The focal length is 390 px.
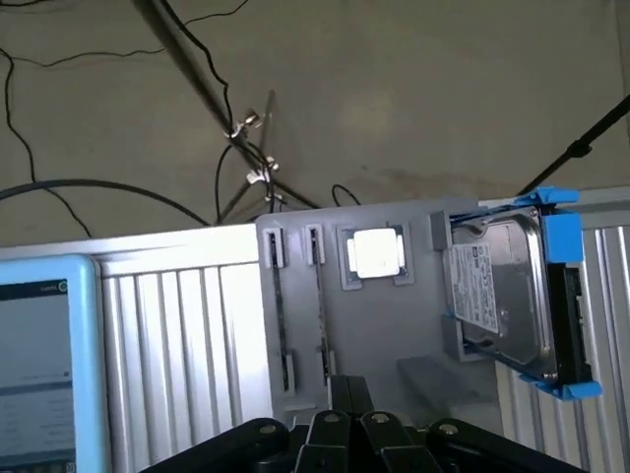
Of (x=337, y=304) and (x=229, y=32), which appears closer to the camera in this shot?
(x=337, y=304)

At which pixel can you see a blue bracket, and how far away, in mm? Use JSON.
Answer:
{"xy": [563, 238], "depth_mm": 205}

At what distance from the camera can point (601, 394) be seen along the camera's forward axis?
1.187ft

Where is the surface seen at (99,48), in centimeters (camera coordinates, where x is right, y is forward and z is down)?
(-70.8, 126.6, -63.5)

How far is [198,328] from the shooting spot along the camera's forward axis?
1.182ft

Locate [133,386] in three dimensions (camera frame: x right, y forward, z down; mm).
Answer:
(-167, 356, 135)

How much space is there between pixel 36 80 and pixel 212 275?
133.3 centimetres

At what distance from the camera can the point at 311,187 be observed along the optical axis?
4.026 ft

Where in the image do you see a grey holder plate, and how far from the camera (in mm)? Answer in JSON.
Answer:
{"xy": [394, 335], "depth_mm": 354}

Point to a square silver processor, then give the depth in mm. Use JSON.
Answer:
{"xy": [376, 254], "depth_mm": 342}

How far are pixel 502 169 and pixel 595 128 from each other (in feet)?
1.688

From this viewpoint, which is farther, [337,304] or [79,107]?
[79,107]

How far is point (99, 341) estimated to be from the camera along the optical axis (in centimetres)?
33.4

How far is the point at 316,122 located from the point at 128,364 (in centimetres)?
103.1

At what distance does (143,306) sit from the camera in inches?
14.17

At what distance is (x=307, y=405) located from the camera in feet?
1.142

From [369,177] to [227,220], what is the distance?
0.463 metres

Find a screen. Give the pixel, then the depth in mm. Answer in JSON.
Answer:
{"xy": [44, 365], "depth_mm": 325}

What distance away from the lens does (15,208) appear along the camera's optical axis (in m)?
1.224

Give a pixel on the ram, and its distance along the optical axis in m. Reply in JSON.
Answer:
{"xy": [281, 305], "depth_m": 0.350}

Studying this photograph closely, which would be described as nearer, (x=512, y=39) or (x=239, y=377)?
(x=239, y=377)

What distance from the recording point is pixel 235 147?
1.984ft
